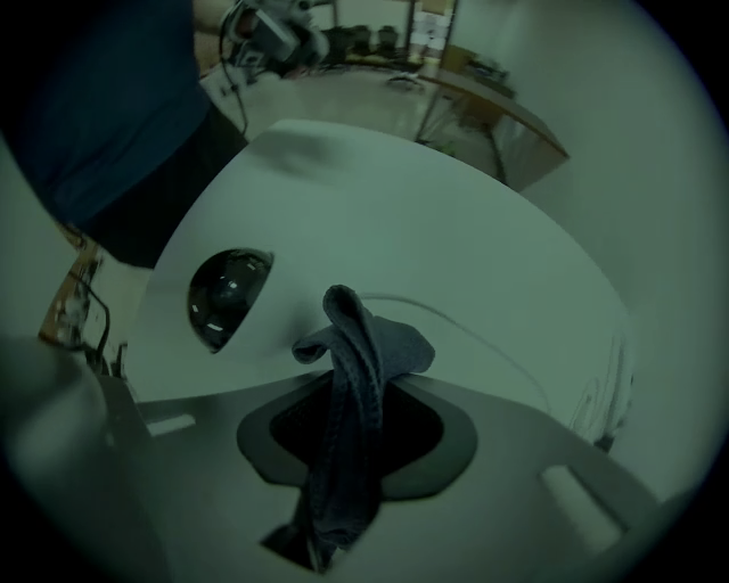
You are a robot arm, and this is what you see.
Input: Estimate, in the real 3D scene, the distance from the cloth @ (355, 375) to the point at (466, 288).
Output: ~18.1 cm
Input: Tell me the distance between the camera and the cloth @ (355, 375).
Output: It's about 8.3 cm away.
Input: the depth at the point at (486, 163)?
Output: Estimated at 131.8 cm.
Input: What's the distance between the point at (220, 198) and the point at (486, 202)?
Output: About 45.8 cm, straight-line.
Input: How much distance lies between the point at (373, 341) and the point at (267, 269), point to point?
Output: Somewhere around 17.1 cm.
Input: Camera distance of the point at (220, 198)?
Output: Estimated at 23.2 cm.
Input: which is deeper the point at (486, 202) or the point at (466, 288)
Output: That's the point at (486, 202).
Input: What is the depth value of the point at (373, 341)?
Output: The camera is 9.0 cm from the point at (373, 341).
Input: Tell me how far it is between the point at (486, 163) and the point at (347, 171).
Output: 201.7 cm
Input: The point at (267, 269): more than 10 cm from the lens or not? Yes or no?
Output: Yes.
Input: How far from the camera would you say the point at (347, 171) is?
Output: I'd estimate 24.4 cm.
